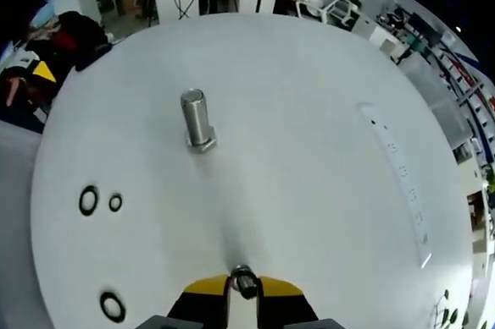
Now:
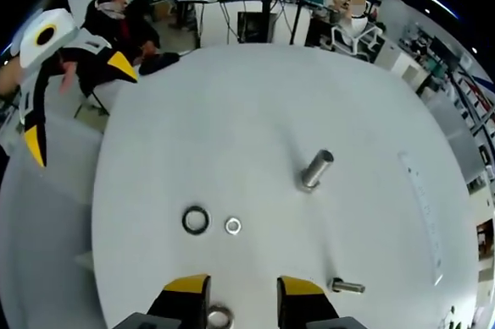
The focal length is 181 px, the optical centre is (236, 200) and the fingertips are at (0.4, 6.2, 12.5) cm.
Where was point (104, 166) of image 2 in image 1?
[40, 164]
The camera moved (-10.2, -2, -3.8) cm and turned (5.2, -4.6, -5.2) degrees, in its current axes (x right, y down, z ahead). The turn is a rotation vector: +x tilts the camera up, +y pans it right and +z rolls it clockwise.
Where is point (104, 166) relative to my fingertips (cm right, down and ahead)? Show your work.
In image 1: (40, 164)
Lens distortion: too large to triangulate
Depth ≈ 23.0 cm
Right of the camera ≈ -21.1 cm
Down from the camera ≈ -5.5 cm
From the fingertips = (right, down, depth) − fingertips = (-21.1, -5.5, 23.0) − (0.4, 6.2, 12.5) = (-21.5, -11.7, 10.5) cm
Would the fingertips close on that exact spot? no
